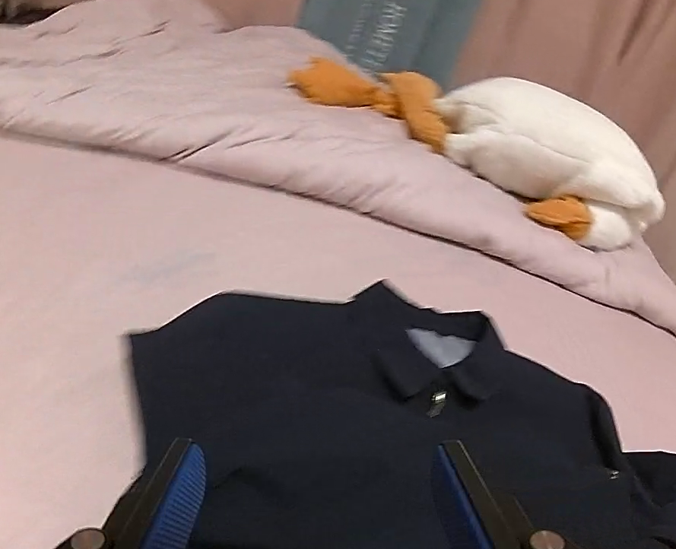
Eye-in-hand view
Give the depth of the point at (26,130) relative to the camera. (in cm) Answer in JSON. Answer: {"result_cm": 55.5}
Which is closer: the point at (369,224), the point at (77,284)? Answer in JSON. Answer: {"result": "point at (77,284)"}
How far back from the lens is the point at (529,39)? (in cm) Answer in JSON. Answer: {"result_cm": 115.2}
